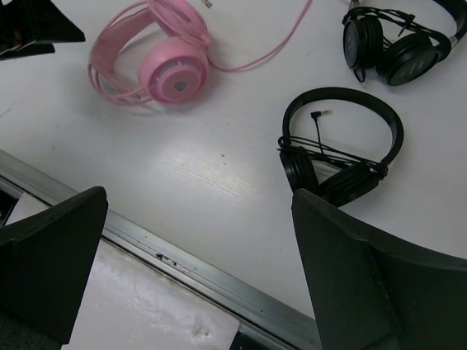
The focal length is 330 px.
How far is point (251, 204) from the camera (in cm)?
45.2
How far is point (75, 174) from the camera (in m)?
0.534
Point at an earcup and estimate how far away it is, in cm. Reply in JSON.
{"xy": [356, 180], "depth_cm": 37.0}
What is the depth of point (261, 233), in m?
0.440
